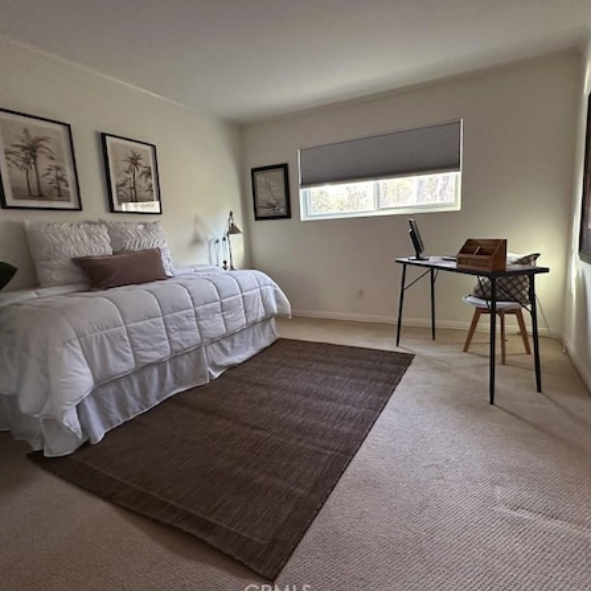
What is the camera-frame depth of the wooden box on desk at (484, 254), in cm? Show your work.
Edge pixels: (456, 255), (507, 257)
Real size across the view: about 30.8 cm
Size in the image = sqrt((507 - 456)^2 + (257 - 255)^2) = 51 px
Focal length: about 340 px
Distance from the camera = focal length * real size / size in the image = 340 * 30.8 / 51 = 205.3 cm
